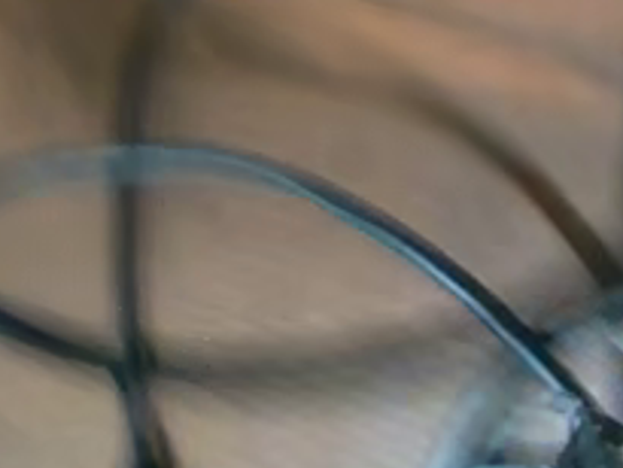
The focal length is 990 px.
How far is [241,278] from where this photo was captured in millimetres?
228

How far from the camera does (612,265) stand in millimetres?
181

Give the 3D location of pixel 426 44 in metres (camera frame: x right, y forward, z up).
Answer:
(0.022, 0.202, 0.038)

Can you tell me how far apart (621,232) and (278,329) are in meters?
0.076

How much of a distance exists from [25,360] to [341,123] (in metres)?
0.122

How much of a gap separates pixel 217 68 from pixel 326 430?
0.086 metres

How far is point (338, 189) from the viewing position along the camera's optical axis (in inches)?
8.41

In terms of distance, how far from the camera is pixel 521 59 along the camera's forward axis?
191 millimetres

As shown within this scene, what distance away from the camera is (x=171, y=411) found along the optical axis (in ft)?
0.790

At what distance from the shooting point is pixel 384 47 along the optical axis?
0.208 meters

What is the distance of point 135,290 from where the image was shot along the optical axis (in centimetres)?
24.9

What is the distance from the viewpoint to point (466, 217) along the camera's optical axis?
196 millimetres

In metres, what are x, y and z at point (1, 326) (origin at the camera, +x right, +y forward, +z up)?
(-0.091, 0.282, -0.028)

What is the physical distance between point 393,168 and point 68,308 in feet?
0.349

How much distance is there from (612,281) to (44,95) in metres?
0.163

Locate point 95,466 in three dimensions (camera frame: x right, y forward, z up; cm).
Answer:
(-5.7, 25.7, -6.1)

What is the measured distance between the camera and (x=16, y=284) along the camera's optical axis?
0.916 ft

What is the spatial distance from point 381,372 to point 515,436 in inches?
1.14

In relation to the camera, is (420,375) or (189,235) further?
(189,235)

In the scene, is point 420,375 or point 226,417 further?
point 226,417

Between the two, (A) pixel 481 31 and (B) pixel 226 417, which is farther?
(B) pixel 226 417
